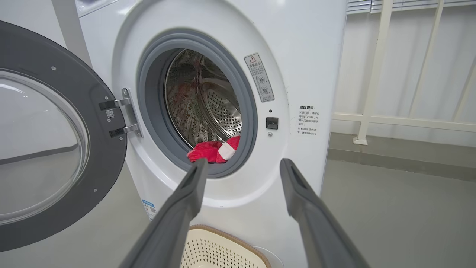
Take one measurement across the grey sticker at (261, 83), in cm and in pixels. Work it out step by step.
Real size ≈ 8.3 cm
Opposite edges: (250, 55), (269, 101)
Apparent size = sqrt((269 - 250)^2 + (101 - 55)^2) = 50 px
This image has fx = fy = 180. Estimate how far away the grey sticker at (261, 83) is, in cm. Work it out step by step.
Depth = focal length * real size / apparent size = 180 * 8.3 / 50 = 29.9 cm
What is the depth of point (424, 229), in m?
0.63
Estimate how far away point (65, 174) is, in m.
0.42
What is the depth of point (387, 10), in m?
0.83
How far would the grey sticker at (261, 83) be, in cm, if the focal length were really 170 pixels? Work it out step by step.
Depth = focal length * real size / apparent size = 170 * 8.3 / 50 = 28.2 cm
